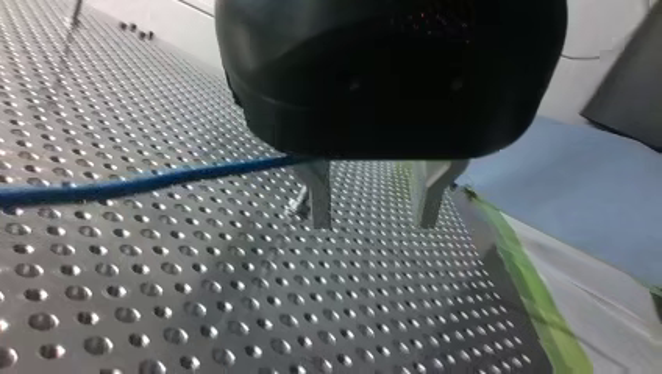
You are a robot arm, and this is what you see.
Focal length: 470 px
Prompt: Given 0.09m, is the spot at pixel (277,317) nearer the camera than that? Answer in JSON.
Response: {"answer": false}

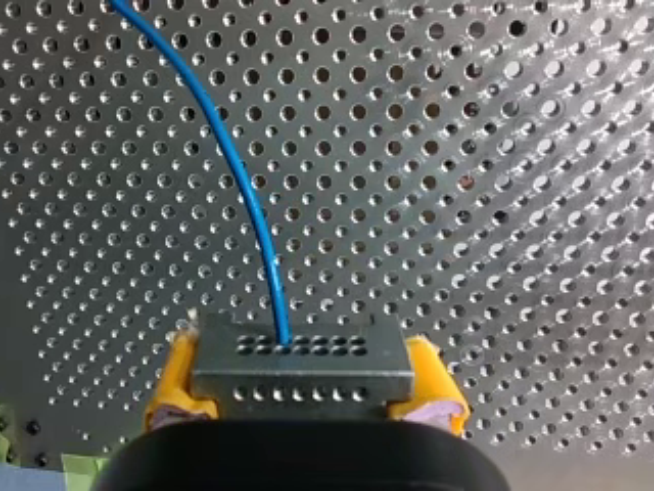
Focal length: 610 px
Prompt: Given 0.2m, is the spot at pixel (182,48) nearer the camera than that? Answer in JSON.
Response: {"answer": false}

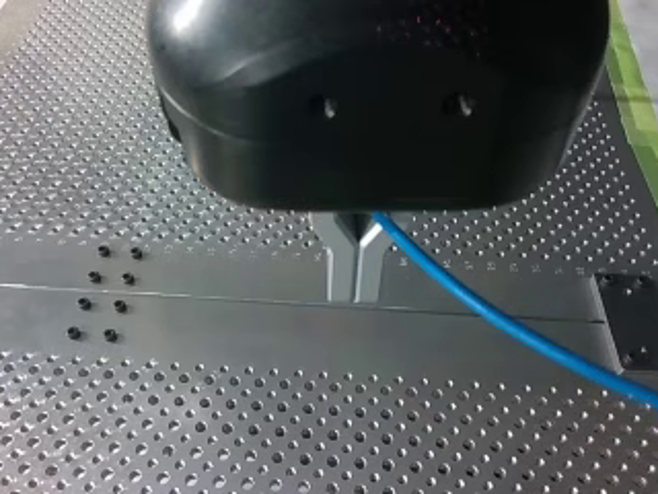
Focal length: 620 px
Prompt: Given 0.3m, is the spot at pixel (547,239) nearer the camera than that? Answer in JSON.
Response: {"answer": false}

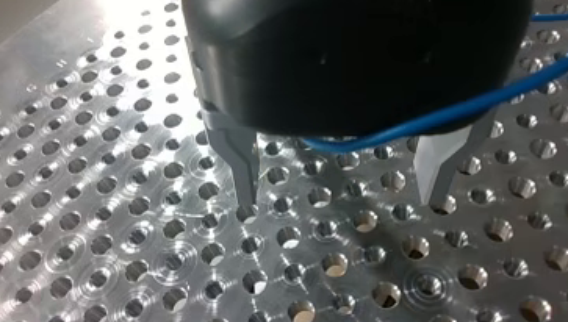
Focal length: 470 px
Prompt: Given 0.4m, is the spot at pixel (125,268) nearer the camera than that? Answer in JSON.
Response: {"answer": true}

